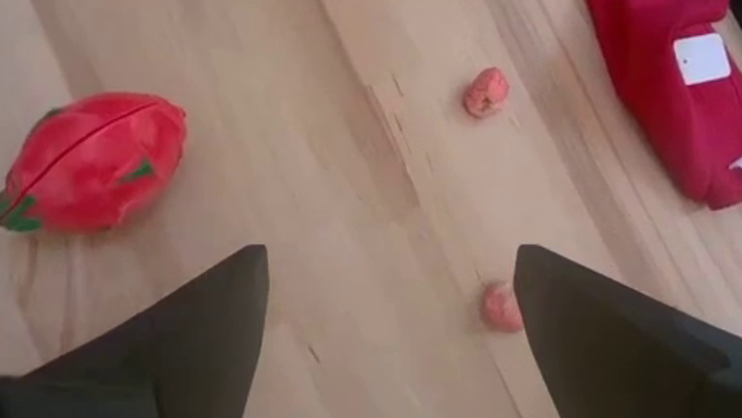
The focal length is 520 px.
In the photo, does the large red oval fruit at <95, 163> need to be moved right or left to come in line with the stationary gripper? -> Right.
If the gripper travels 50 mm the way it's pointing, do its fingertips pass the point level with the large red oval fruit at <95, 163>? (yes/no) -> No.
